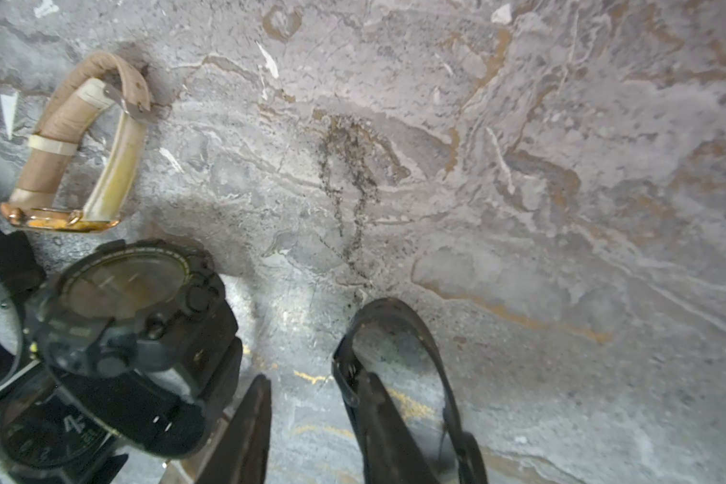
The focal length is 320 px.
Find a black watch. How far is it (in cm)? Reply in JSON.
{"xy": [134, 316], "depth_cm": 9.7}
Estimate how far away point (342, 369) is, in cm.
12.4
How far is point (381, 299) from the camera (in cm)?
12.5
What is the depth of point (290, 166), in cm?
12.7
